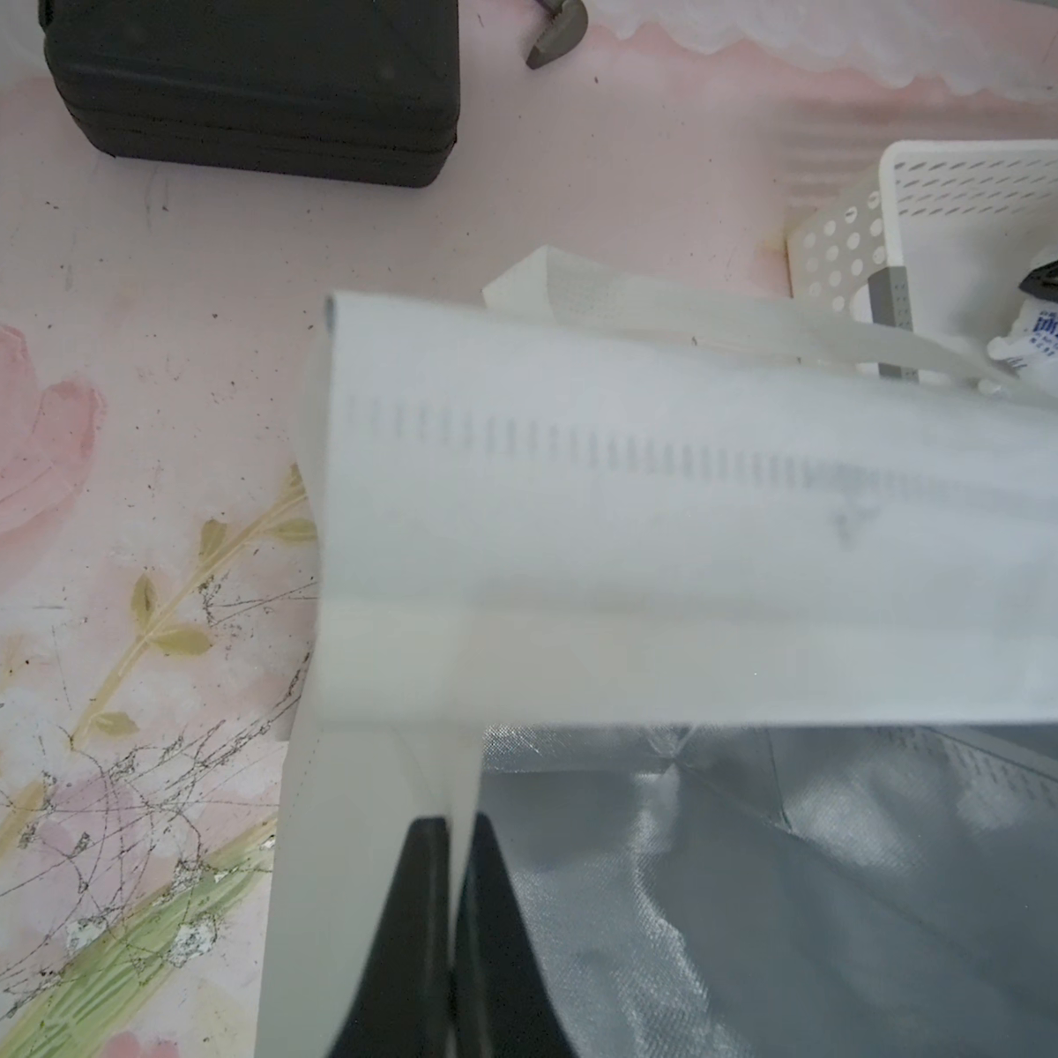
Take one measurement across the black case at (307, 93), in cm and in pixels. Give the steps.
Real size ≈ 18.2 cm
Endpoints: (60, 93), (458, 93)
Apparent size = 458 - 60 = 398 px
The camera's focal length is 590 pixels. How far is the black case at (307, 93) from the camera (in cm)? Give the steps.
Distance from the camera = focal length × real size / apparent size = 590 × 18.2 / 398 = 27.0 cm
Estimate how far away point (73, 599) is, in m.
0.302
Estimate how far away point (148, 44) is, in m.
0.260
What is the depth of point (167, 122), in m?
0.285
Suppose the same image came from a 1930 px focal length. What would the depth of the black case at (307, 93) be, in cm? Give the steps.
Distance from the camera = focal length × real size / apparent size = 1930 × 18.2 / 398 = 88.3 cm
